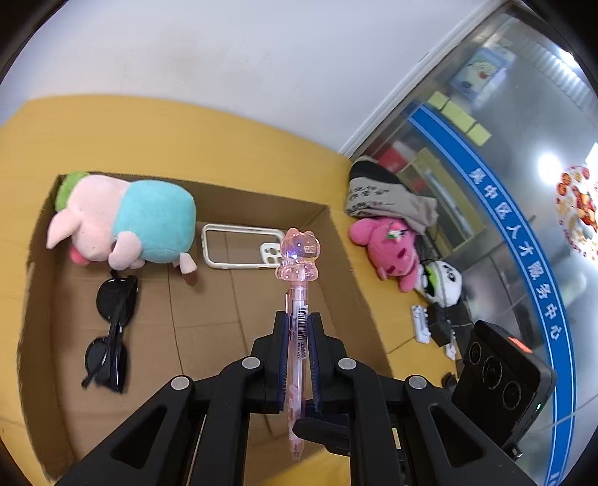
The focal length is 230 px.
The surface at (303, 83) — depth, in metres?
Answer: 0.610
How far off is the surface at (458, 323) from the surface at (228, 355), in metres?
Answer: 0.797
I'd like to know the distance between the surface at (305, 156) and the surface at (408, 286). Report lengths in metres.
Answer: 0.522
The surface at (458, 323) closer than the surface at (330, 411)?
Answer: no
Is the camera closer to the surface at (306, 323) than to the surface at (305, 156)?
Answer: yes
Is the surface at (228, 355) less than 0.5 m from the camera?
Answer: yes
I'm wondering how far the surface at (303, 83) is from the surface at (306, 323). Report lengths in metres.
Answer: 0.795
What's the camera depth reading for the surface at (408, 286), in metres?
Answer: 0.578
